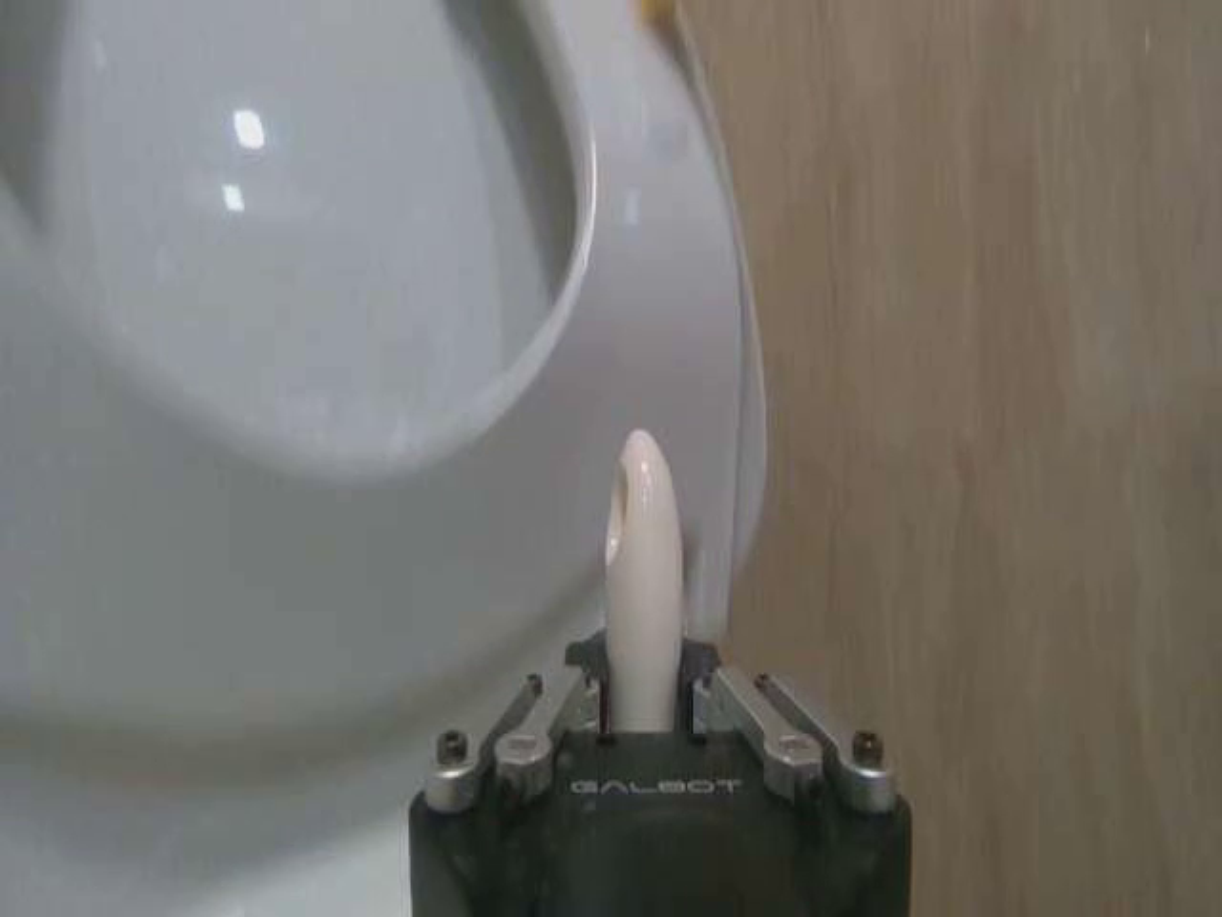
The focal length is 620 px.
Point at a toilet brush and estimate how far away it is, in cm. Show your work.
Location: (644, 574)
Opposite edges: (606, 581), (682, 581)
Apparent span = 682 - 606 = 76 px
True span ~ 2.2 cm
Distance from the camera = focal length * true span / apparent span = 620 * 2.2 / 76 = 17.9 cm
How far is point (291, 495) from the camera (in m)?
0.189
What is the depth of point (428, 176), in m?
0.302
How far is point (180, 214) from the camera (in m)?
0.232
